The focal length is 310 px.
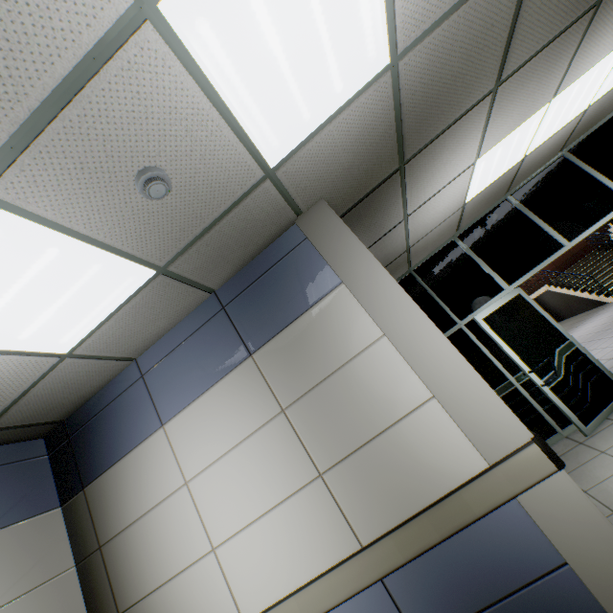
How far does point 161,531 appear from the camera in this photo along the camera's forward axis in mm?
2398

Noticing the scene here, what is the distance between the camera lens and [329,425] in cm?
214

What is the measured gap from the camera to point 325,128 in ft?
6.49

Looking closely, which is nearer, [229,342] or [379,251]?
[229,342]

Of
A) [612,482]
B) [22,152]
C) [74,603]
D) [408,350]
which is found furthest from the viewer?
[612,482]

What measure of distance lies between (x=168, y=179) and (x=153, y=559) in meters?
2.77

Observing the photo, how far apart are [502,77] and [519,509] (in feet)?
10.6

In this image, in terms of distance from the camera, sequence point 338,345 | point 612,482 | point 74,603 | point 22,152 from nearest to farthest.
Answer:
point 22,152, point 338,345, point 74,603, point 612,482

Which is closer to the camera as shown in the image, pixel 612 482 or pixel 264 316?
pixel 264 316

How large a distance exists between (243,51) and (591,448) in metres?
5.14

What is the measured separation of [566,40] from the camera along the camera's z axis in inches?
106

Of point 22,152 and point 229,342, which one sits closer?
point 22,152

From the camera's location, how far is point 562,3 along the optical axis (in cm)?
229

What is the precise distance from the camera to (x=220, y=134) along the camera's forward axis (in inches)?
63.7

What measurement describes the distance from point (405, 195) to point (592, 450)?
368 cm

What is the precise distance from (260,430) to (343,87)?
2.35m

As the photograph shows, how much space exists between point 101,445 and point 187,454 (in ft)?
3.13

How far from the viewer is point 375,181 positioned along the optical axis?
276 cm

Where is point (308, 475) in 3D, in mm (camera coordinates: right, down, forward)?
(17, 1167, 2115)

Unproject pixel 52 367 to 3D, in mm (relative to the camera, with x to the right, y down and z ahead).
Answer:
(-1920, 459, 2314)

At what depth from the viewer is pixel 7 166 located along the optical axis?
48.8 inches

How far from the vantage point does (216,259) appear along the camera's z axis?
2.38 m

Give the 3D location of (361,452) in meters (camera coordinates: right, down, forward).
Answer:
(0.37, 0.97, 2.04)
